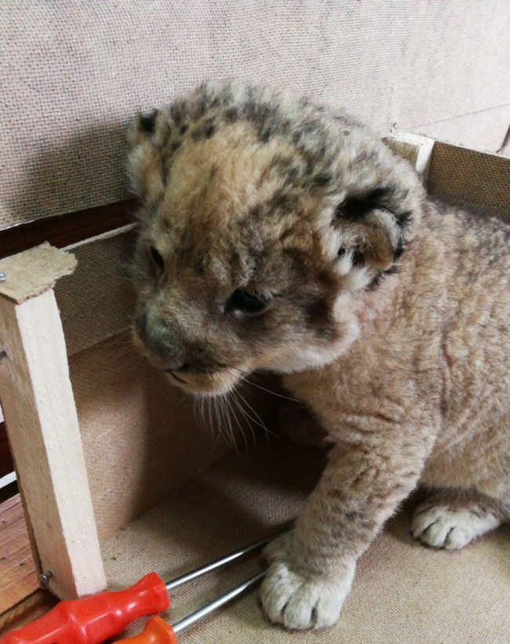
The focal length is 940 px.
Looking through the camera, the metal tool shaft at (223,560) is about 58.9 centimetres away.
